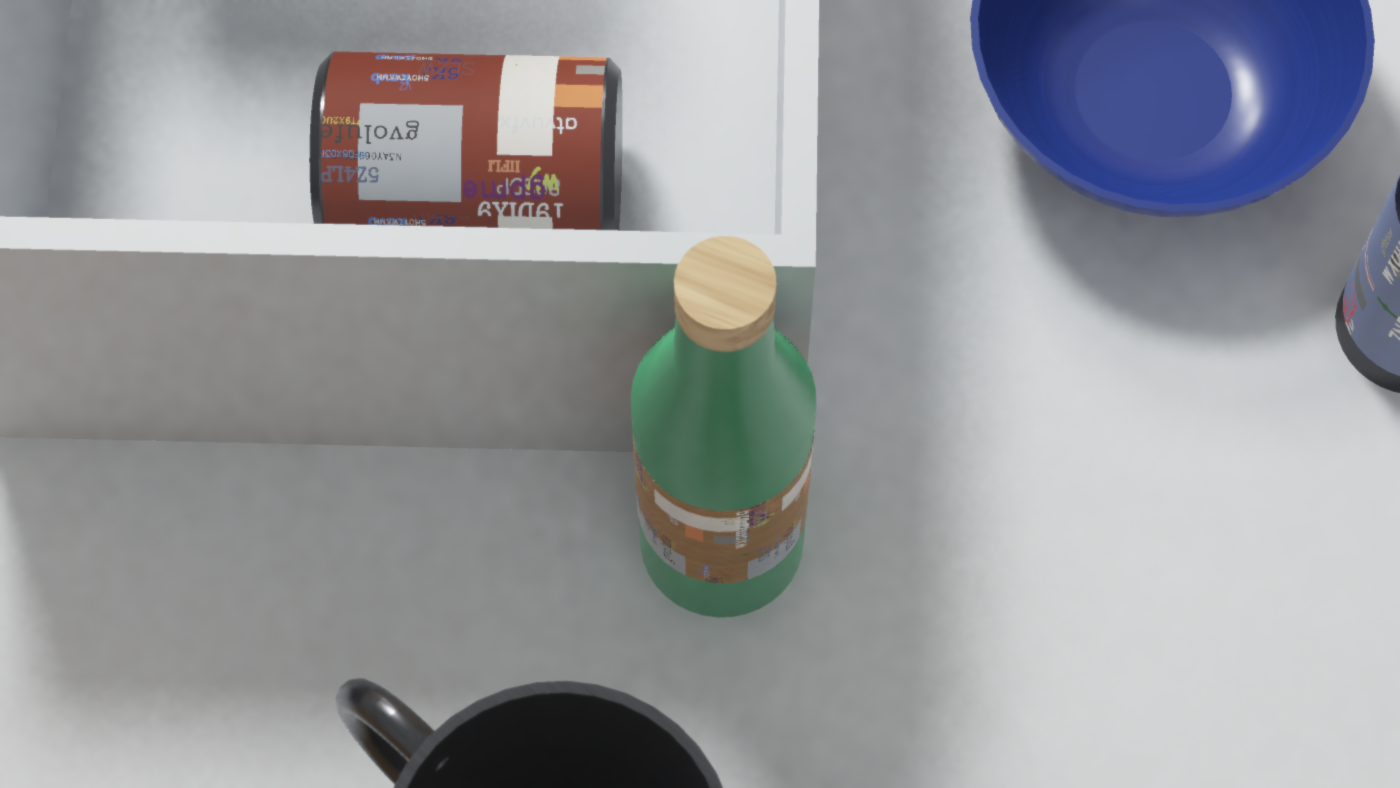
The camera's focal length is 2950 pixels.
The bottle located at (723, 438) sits 92.3 centimetres from the camera.
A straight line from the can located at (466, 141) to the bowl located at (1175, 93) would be 28.3 centimetres long.
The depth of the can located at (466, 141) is 105.7 centimetres.
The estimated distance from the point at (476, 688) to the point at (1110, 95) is 33.6 centimetres.
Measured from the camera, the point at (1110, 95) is 114.3 centimetres away.
